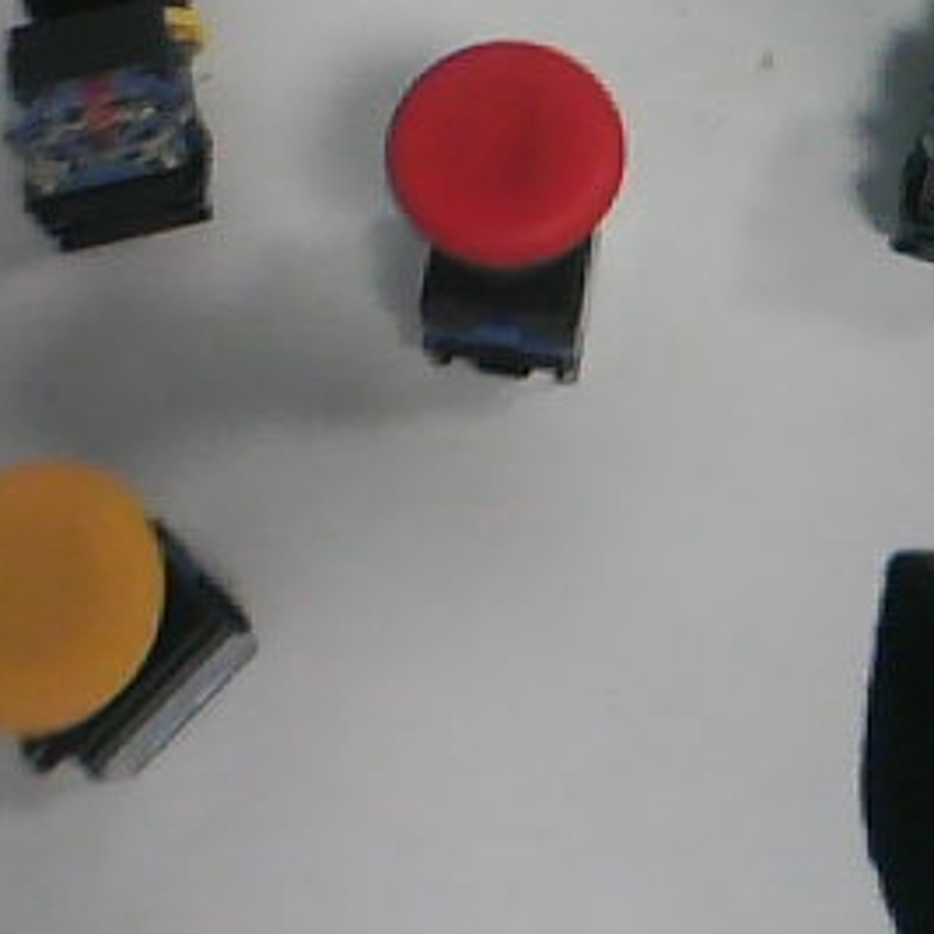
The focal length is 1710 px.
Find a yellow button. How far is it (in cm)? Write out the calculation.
Location: (40, 596)
Endpoints: (38, 463), (38, 732)
Size in pixels = 732 - 463 = 269 px
Real size ≈ 3.9 cm
Distance = focal length × real size / size in pixels = 1710 × 3.9 / 269 = 24.8 cm
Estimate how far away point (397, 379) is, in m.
0.336
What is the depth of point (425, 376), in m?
0.335
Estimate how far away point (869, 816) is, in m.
0.113
